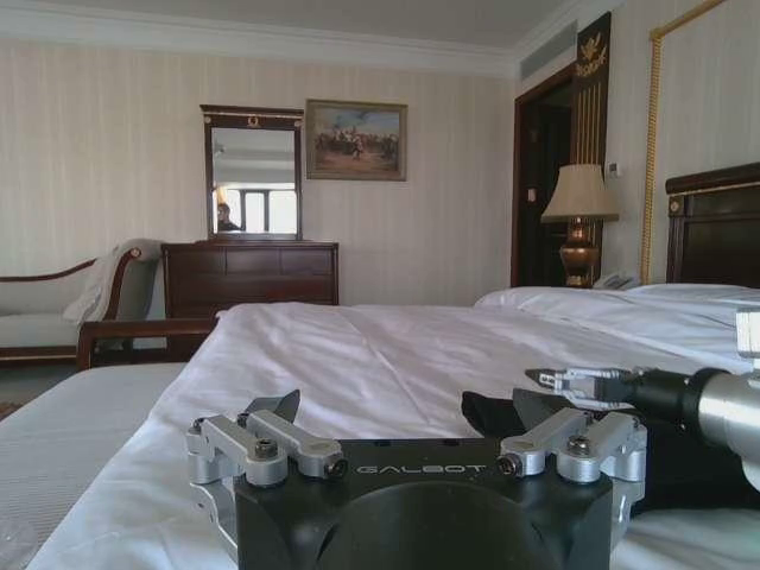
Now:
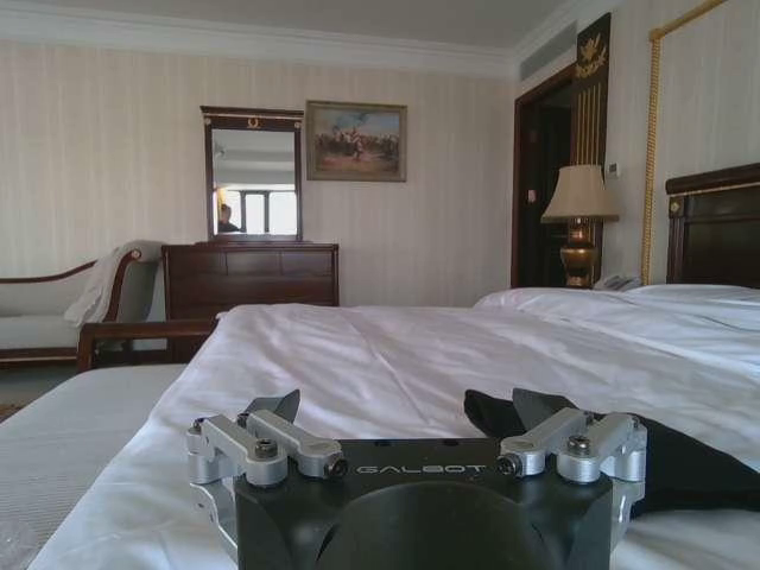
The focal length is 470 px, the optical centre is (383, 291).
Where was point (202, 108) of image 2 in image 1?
[202, 107]
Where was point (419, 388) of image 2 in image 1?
[419, 387]
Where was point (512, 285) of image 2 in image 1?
[512, 284]
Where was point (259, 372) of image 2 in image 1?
[259, 371]
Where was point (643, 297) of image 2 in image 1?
[643, 296]
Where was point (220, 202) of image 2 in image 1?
[219, 201]
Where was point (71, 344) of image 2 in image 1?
[71, 343]
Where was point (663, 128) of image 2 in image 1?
[663, 128]
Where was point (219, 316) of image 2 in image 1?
[218, 315]
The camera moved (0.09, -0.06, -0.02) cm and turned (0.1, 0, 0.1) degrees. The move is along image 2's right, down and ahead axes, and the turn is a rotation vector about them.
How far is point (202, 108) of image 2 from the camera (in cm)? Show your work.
In image 1: (202, 107)
Lens distortion: small
Corrected for the turn = (202, 107) rotated by (-0.1, 0, -0.1) degrees = (202, 108)
Shift in x = 202 − 202 = 0 px, too small to triangulate
Estimated depth ≈ 339.6 cm
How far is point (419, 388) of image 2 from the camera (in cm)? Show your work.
In image 1: (419, 387)
Lens distortion: small
Corrected for the turn = (419, 387) rotated by (-0.1, 0, -0.1) degrees = (419, 388)
Shift in x = 419 − 419 = 0 px, too small to triangulate
Estimated depth ≈ 75.3 cm
